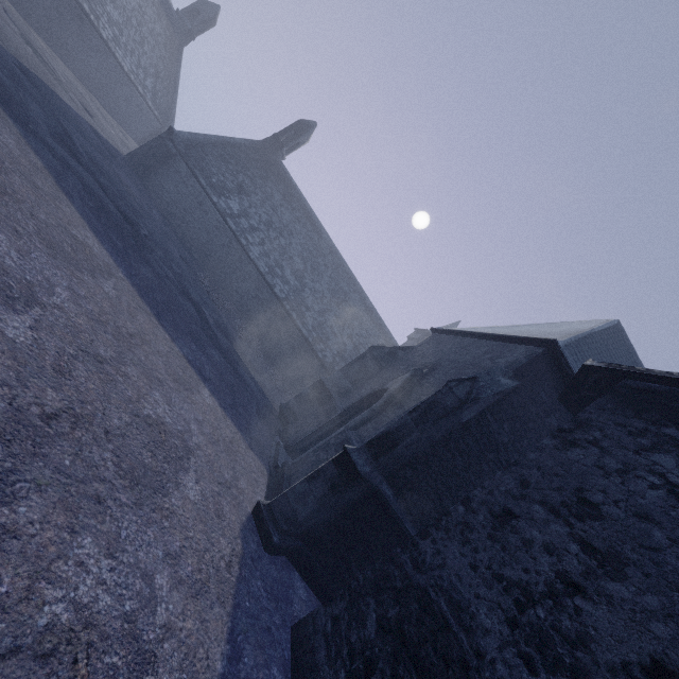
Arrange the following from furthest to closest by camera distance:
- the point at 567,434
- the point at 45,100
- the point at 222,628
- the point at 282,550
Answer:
the point at 45,100, the point at 282,550, the point at 567,434, the point at 222,628

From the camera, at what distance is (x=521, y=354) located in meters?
8.41

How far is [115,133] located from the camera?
2228 centimetres

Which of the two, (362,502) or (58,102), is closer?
(362,502)

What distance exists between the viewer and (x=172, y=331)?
9258mm

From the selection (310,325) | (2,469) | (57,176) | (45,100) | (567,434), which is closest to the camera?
(2,469)

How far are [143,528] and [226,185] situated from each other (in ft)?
72.6

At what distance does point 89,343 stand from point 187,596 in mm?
3992

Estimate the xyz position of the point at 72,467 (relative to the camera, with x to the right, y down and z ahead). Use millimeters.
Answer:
(-2956, 1417, 3762)

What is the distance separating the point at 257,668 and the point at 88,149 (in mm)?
17041

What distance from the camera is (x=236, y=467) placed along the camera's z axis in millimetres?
7625

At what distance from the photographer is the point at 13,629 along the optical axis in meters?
2.47

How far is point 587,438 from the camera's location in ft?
18.3

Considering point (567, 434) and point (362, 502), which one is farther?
point (362, 502)

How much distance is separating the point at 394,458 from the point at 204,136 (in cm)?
2354

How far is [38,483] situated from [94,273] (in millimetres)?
5275

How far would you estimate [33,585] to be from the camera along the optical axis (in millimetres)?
2748

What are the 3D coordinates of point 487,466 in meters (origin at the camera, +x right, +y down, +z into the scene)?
(3.53, 3.03, 8.10)

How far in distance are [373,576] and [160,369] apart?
5685 mm

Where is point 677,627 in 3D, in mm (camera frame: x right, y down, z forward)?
(3079, 2625, 3094)

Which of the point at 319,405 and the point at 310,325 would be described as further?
the point at 310,325

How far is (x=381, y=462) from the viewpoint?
268 inches

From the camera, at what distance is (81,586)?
3076mm
